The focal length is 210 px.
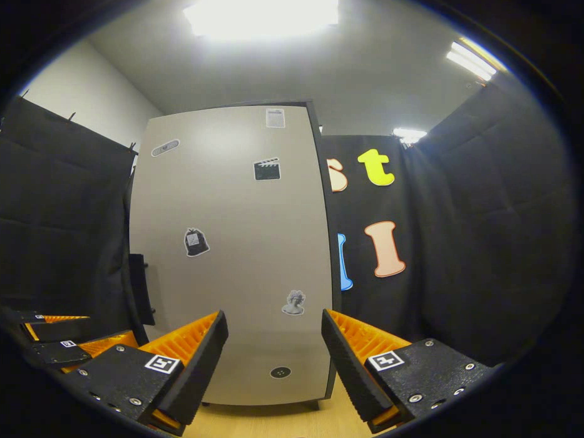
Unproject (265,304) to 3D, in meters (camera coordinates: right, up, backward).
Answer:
(-0.039, -0.154, -0.289)

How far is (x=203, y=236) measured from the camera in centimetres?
30.0

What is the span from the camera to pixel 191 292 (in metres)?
0.28

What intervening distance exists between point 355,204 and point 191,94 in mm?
2078

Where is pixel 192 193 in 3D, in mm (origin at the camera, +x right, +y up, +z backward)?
(-170, 52, -311)

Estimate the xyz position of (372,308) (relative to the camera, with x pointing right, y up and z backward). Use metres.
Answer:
(0.389, -0.472, -0.804)

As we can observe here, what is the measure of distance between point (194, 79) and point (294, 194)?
6.859 ft

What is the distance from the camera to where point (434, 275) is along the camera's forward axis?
2.574ft

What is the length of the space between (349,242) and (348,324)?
0.83 m

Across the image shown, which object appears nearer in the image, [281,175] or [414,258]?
[281,175]

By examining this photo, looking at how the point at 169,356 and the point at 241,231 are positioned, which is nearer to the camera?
the point at 169,356

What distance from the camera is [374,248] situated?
0.90m

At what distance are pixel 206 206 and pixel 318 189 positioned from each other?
0.19 metres

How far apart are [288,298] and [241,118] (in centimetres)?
39.7

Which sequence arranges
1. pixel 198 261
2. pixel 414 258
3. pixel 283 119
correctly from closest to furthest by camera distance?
pixel 198 261 → pixel 283 119 → pixel 414 258

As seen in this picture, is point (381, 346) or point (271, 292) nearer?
point (381, 346)

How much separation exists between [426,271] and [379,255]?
0.30m

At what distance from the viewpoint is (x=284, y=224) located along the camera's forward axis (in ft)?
1.05

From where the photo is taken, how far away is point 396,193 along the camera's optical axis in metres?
1.03

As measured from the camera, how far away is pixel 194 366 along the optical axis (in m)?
0.06

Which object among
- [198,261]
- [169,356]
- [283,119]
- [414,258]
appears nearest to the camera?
[169,356]

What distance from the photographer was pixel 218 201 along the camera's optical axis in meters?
0.32

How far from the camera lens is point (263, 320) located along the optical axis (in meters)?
0.28
